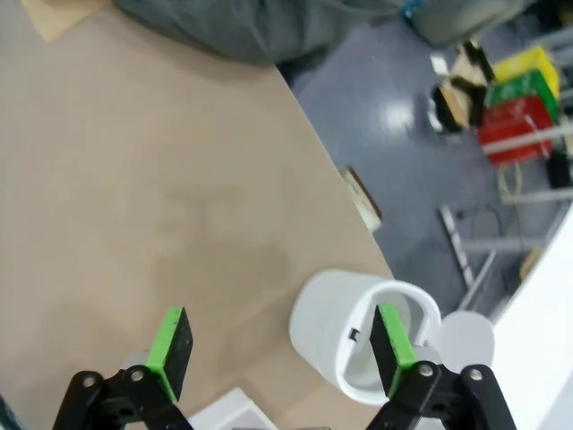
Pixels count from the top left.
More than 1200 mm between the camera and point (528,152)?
Yes
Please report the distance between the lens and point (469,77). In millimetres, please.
1800 mm
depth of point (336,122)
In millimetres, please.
1447 mm
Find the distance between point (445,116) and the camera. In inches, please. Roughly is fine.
61 in
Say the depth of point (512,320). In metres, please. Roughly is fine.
0.59 m
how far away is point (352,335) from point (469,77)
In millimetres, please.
2203 mm
